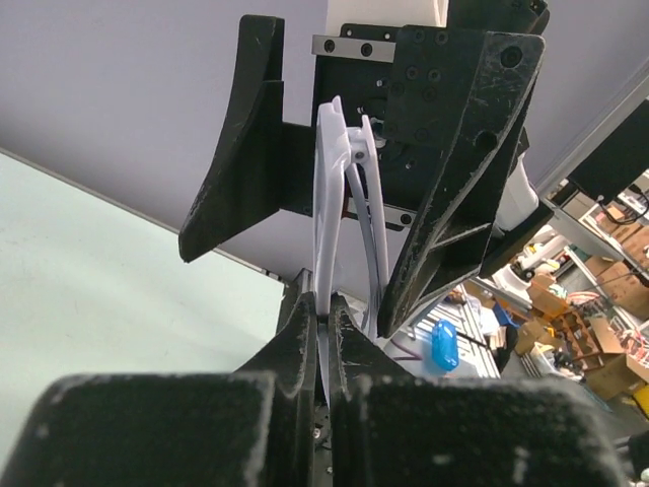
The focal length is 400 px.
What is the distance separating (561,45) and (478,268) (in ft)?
2.151

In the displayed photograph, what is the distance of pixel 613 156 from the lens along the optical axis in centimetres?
85.7

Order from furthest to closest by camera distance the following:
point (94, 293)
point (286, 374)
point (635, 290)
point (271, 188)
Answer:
point (635, 290) → point (94, 293) → point (271, 188) → point (286, 374)

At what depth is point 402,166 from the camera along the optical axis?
210mm

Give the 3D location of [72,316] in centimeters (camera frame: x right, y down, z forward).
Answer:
(-36.0, 9.8, 55.3)

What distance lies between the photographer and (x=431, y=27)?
0.566ft

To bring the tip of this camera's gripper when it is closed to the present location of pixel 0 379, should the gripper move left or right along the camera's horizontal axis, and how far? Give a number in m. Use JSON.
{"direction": "left", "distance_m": 0.376}

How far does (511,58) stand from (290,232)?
74.1 cm

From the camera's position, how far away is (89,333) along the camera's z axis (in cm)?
54.9

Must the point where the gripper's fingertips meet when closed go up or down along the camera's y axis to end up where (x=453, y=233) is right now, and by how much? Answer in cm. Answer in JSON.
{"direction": "up", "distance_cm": 2.3}

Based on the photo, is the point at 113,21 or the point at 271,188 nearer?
the point at 271,188

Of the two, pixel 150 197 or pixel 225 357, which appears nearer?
pixel 225 357

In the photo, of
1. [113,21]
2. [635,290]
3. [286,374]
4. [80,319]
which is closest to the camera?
[286,374]

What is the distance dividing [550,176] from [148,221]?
2.578 ft

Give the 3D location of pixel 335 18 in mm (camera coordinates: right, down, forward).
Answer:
(4, -115, 198)

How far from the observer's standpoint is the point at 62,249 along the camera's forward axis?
62.3 centimetres

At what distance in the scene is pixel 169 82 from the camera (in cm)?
70.5

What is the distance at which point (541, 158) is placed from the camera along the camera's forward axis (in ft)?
2.489

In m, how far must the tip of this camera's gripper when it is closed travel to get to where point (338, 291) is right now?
0.809

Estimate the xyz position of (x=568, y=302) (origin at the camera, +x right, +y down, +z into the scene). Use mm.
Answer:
(1920, 448, 3139)

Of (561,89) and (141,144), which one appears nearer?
(561,89)

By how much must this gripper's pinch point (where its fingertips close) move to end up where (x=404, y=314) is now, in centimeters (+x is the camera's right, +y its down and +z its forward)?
(3.0, 0.7, -0.4)

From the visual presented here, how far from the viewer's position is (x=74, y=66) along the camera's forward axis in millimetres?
692

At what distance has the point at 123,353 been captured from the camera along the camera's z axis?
552 millimetres

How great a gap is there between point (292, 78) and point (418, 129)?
22.22 inches

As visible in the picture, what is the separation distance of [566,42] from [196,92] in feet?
2.094

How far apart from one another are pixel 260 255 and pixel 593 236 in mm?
836
